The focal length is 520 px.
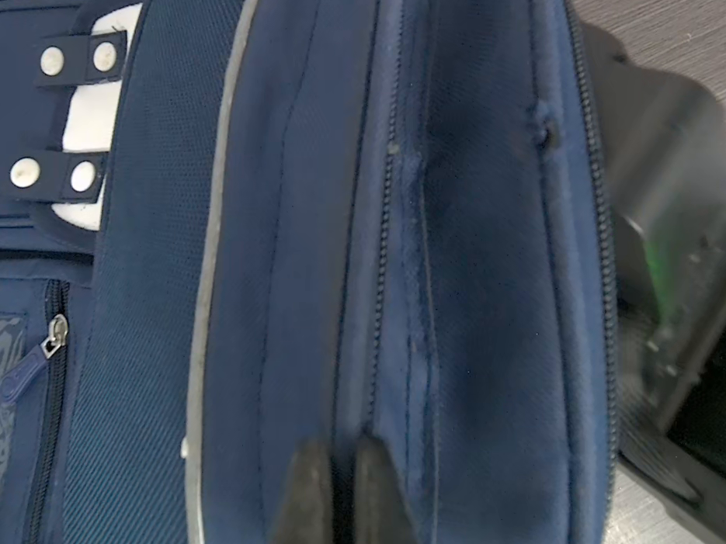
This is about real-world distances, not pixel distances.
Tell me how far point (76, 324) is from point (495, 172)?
26.4 centimetres

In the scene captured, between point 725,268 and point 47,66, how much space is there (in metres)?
0.34

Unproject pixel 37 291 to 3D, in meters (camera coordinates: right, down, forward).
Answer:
(-0.181, 0.009, 0.287)

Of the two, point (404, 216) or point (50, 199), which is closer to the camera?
point (404, 216)

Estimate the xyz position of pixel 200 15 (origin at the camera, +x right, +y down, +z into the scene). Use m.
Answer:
(-0.054, -0.080, 0.160)

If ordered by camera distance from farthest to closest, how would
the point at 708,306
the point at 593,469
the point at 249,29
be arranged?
the point at 708,306 > the point at 249,29 > the point at 593,469

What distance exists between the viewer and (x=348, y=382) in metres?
0.09

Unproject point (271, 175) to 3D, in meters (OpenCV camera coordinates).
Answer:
(-0.020, -0.020, 0.110)

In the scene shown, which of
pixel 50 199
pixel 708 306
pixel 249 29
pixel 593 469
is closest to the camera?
pixel 593 469

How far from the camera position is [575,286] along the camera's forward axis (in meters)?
0.10

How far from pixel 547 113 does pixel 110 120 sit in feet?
0.87

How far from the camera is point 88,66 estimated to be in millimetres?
286

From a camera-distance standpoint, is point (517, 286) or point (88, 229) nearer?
point (517, 286)

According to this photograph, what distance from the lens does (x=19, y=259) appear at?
0.956ft

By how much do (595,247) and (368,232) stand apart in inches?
1.73

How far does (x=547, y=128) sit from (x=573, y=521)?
0.07m

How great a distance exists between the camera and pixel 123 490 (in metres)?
0.15

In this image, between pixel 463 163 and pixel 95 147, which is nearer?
pixel 463 163

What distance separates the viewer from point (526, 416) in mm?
102

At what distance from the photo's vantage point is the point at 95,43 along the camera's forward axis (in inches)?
11.34

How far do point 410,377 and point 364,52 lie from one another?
0.06 meters

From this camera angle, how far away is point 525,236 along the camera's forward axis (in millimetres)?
103

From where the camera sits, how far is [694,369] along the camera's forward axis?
14.5 cm
